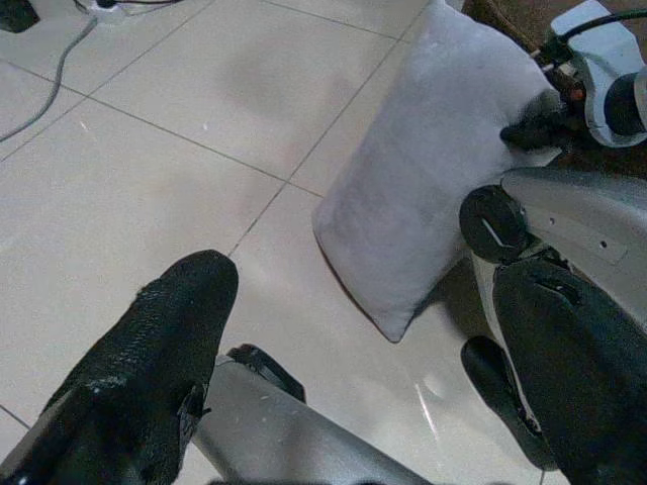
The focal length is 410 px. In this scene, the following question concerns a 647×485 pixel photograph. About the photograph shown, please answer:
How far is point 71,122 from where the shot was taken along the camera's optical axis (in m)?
0.914

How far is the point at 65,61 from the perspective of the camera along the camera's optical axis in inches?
40.30

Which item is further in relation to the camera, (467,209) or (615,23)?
(467,209)

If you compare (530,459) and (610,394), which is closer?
(610,394)

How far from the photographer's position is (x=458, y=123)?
0.455 m

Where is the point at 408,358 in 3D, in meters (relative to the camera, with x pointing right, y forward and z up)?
(0.126, 0.650, -0.184)

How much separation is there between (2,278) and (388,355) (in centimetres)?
68.1

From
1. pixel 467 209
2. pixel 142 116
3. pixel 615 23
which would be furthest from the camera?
pixel 142 116

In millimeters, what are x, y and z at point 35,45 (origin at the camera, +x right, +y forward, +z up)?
(-753, 1057, 502)

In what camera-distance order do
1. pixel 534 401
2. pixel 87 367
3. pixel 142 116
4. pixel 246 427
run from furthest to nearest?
pixel 142 116
pixel 246 427
pixel 534 401
pixel 87 367

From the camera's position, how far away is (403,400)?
619mm

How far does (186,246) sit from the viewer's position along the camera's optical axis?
0.756 meters

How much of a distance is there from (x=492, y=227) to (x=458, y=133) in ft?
0.370

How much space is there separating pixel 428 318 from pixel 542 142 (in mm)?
369

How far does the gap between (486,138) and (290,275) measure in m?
0.404

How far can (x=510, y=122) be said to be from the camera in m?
0.423

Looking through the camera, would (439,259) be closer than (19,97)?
Yes

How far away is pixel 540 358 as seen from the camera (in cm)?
8.5

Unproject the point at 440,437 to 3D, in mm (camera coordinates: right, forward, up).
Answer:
(160, 594, -282)

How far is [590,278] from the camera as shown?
339 mm

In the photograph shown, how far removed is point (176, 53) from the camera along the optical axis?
3.407ft

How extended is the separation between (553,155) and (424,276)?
0.226 m

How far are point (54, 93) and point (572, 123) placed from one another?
107.6 centimetres
